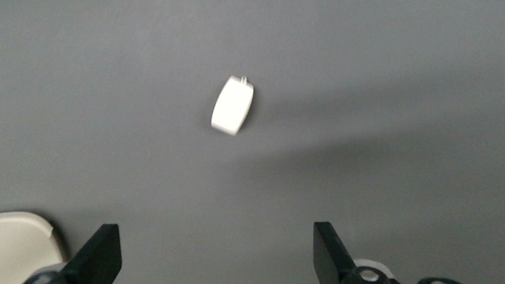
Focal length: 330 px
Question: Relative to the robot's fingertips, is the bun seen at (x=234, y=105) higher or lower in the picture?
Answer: higher

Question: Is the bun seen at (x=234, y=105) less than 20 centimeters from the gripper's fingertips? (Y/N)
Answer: N

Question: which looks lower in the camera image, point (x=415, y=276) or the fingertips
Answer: point (x=415, y=276)

